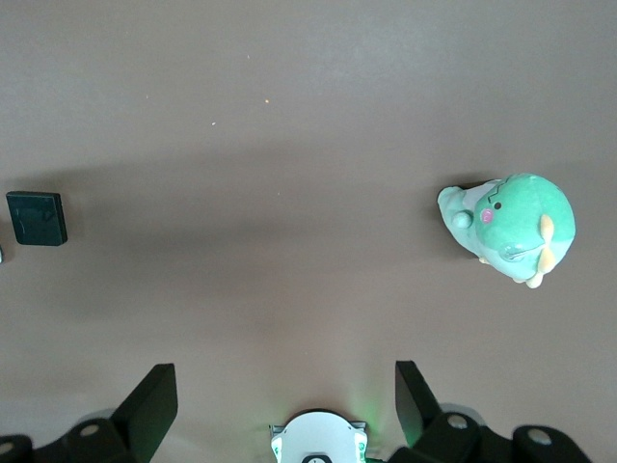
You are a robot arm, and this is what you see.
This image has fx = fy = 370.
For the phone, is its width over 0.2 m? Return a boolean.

False

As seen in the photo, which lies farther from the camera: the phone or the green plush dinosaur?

The phone

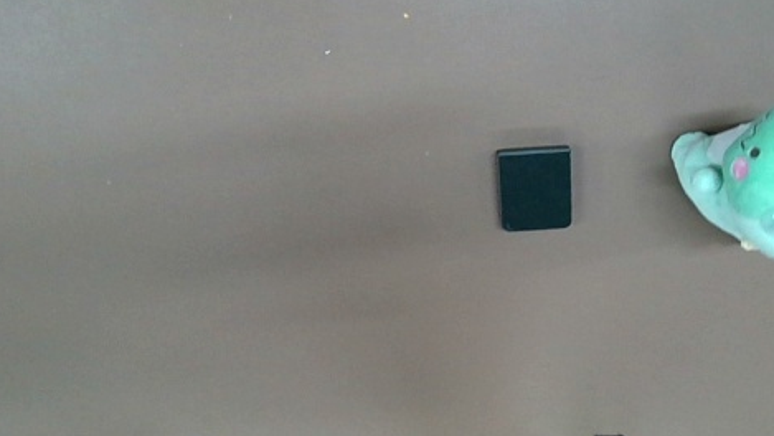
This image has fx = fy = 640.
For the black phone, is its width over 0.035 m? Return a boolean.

True

